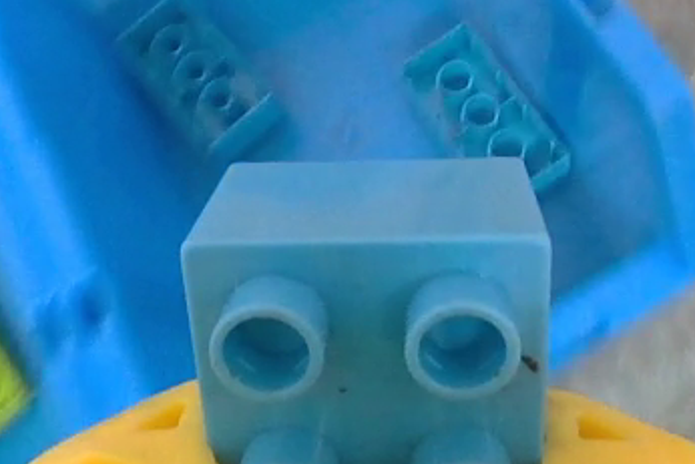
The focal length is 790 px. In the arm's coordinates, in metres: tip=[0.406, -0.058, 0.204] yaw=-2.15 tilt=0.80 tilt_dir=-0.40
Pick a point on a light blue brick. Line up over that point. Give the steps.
Light blue brick: at (366, 266)
Going straight down, the gripper lands at: (505, 417)
Offset right in the picture ≈ 0.003 m
Offset up in the picture ≈ 0.014 m
Picture right, in the arm's axes = (cos(yaw), sin(yaw)) = (cos(-2.15), sin(-2.15)) = (-0.547, -0.837)
Picture up, in the arm's axes = (-sin(yaw), cos(yaw)) = (0.837, -0.547)
Move = offset right * picture right + offset up * picture up = 0.003 * (-0.547, -0.837) + 0.014 * (0.837, -0.547) = (0.010, -0.010) m
New position = tip + move = (0.406, -0.058) + (0.010, -0.010) = (0.416, -0.068) m
Distance to move = sqrt(0.010^2 + (-0.010)^2) = 0.014 m
Lined up before the move (within 0.02 m)? 0.014 < 0.02, so yes
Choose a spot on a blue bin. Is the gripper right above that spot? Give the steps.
Blue bin: at (637, 125)
Going straight down, the gripper lands at: (505, 417)
Offset right in the picture ≈ 0.042 m
Offset up in the picture ≈ 0.069 m
Picture right, in the arm's axes = (cos(yaw), sin(yaw)) = (cos(-2.15), sin(-2.15)) = (-0.547, -0.837)
Picture up, in the arm's axes = (-sin(yaw), cos(yaw)) = (0.837, -0.547)
Move = offset right * picture right + offset up * picture up = 0.042 * (-0.547, -0.837) + 0.069 * (0.837, -0.547) = (0.035, -0.073) m
New position = tip + move = (0.406, -0.058) + (0.035, -0.073) = (0.441, -0.131) m
Distance to move = sqrt(0.035^2 + (-0.073)^2) = 0.081 m
Lined up (within 0.02 m)? 0.081 >= 0.02, so no
